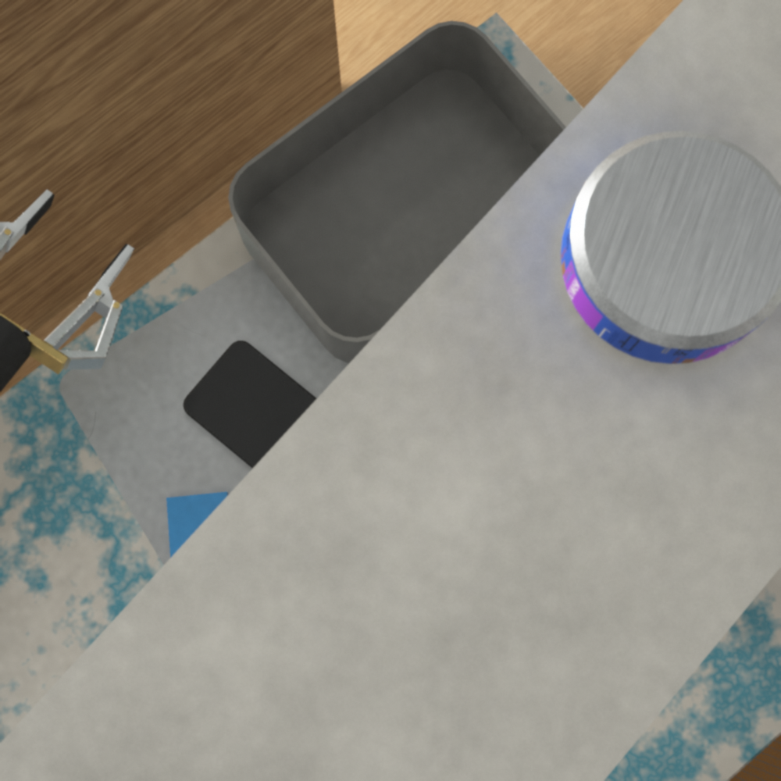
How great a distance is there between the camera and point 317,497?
1.524ft

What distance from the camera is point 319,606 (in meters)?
0.46

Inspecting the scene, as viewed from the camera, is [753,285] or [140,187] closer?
[753,285]

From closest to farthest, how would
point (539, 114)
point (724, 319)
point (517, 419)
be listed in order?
point (724, 319) → point (517, 419) → point (539, 114)

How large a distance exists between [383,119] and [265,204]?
0.415ft

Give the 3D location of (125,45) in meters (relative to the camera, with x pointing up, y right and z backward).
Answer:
(0.352, -0.270, -1.230)

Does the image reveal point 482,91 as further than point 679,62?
Yes

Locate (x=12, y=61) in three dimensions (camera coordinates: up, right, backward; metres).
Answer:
(0.305, -0.351, -1.118)

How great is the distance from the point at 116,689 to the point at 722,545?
0.772 ft

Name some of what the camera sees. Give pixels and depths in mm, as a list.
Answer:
- can (675, 247): 446 mm

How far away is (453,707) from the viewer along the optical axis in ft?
1.48

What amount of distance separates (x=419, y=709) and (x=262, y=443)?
552 mm

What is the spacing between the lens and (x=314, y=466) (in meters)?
0.47

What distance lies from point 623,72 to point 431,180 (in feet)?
1.77

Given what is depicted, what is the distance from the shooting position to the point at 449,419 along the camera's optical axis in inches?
18.51

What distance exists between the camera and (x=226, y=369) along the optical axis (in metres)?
1.00

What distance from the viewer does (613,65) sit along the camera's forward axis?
1750 millimetres

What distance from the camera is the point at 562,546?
461mm
